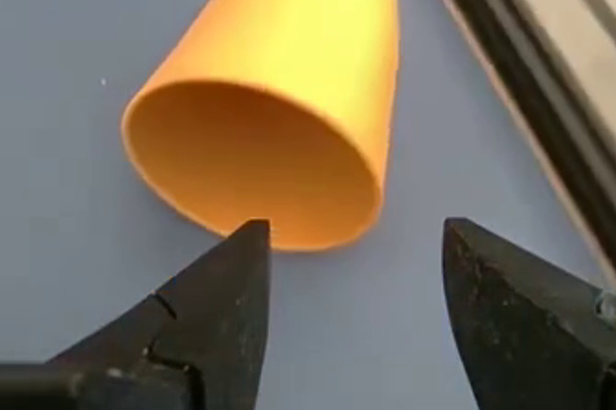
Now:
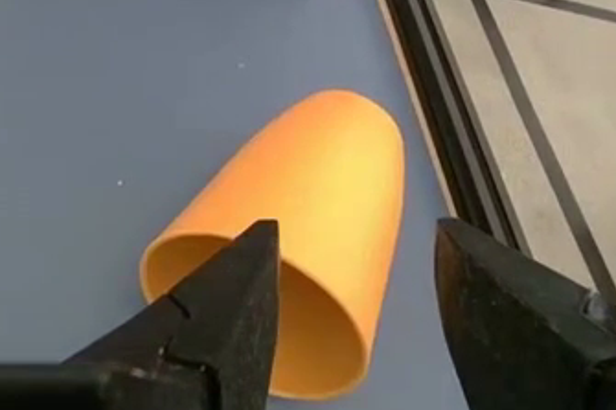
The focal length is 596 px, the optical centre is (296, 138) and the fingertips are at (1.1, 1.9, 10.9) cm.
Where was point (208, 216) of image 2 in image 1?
[188, 62]
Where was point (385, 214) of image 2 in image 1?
[383, 34]
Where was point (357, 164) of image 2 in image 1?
out of view
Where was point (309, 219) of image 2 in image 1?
[298, 50]
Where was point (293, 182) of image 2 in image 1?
[277, 17]
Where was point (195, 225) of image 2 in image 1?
[175, 73]
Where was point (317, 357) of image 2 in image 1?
[322, 203]
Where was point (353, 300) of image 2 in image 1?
[358, 130]
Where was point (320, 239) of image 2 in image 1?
[314, 70]
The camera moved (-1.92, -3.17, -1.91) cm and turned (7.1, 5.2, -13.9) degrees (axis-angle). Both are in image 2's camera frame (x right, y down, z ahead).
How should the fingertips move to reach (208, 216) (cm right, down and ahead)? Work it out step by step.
Match in image 1: (188, 62)
Lens distortion: small
With the camera's turn undone = (188, 62) rotated by (-7.1, -5.2, 13.9) degrees = (146, 104)
Disparity in y = 104 - 216 = -112 px
Pixels from centre = 104 - 138 = -34 px
Depth = (focal length * move down - pixels from centre * move ahead) / disparity = (596 * (-3.17) - (-34) * (-1.91)) / (-112) = (-1889.32 - 64.94) / (-112) = -1954.26 / (-112) = 17.4 cm
Right of the camera = (x - centre x) * depth / focal length = (208 - 296) * 17.4 / 596 = -2.6 cm
Down from the camera = (y - centre y) * depth / focal length = (216 - 138) * 17.4 / 596 = 2.3 cm
Offset = (right, down, depth) - fingertips = (-2.6, 2.3, 17.4) - (1.1, 1.9, 10.9) = (-3.7, 0.4, 6.5) cm
Is that point where the fingertips would close? no
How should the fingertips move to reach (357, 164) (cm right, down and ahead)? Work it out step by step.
Match in image 1: out of view, so can't triangulate
Depth: about 20.8 cm
Right of the camera = (x - centre x) * depth / focal length = (357 - 296) * 20.8 / 596 = 2.1 cm
Down from the camera = (y - centre y) * depth / focal length = (164 - 138) * 20.8 / 596 = 0.9 cm
Offset = (right, down, depth) - fingertips = (2.1, 0.9, 20.8) - (1.1, 1.9, 10.9) = (1.0, -1.0, 9.9) cm
Is that point where the fingertips would close? no
